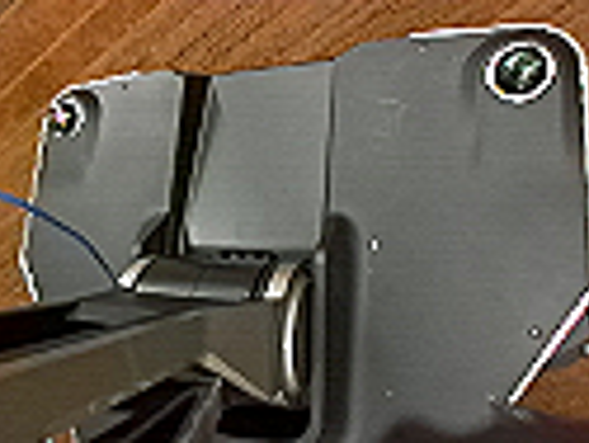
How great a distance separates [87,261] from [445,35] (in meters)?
0.485

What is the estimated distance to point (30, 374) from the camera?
0.150 metres

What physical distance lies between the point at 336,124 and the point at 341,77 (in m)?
0.051

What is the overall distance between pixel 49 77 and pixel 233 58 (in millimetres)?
448

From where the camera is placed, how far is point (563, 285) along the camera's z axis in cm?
36.5

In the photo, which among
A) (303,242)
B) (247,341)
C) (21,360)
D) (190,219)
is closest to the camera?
(21,360)

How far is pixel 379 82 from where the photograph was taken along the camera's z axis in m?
0.434

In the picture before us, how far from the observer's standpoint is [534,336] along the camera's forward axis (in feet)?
1.196

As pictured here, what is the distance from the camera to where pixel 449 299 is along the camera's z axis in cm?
38.5

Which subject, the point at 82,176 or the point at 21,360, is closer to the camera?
the point at 21,360

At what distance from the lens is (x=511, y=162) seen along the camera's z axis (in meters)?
0.388

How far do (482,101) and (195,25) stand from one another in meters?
0.602

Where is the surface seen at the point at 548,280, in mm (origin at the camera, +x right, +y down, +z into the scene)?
(218, 51, 369)

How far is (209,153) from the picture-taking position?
516 millimetres

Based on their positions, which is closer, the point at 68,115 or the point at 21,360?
the point at 21,360

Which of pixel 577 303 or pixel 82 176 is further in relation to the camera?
pixel 82 176

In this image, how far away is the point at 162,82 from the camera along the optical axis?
0.529 meters

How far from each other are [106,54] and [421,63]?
70.8 centimetres

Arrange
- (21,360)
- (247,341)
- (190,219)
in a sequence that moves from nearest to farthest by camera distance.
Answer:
1. (21,360)
2. (247,341)
3. (190,219)

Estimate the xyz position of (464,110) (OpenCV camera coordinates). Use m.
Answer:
(0.160, -0.105, 0.406)

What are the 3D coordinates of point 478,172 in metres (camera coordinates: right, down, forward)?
(0.169, -0.046, 0.395)

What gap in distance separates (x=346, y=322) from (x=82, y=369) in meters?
0.266

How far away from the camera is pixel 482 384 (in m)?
0.371
